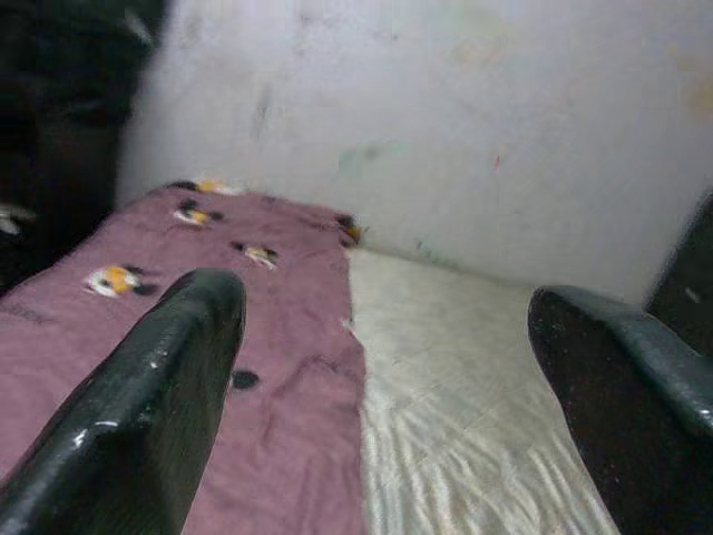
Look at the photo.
How much is the distance from pixel (x=407, y=400) to pixel (x=386, y=427)?
Options: 90 mm | 28 mm | 51 mm
Answer: 90 mm
Can you tell if pixel (x=407, y=400) is closer to the camera than pixel (x=212, y=382)?
Options: Yes | No
Answer: No
Give me the direct distance from pixel (x=468, y=386) to pixel (x=223, y=390).
Options: 3108 mm | 872 mm | 1646 mm | 462 mm
Answer: 872 mm
Give me the depth of pixel (x=633, y=443).
Options: 67 mm | 31 mm | 99 mm | 46 mm
Answer: 67 mm
Say whether pixel (x=401, y=330) sits closer to the lens than pixel (x=223, y=390) does.
Options: No | Yes
Answer: No
Pixel (x=386, y=427) closer than pixel (x=468, y=386)?
Options: No | Yes
Answer: Yes
How far is pixel (x=401, y=330) away from pixel (x=633, y=443)?
Options: 1615 mm | 979 mm
Answer: 979 mm
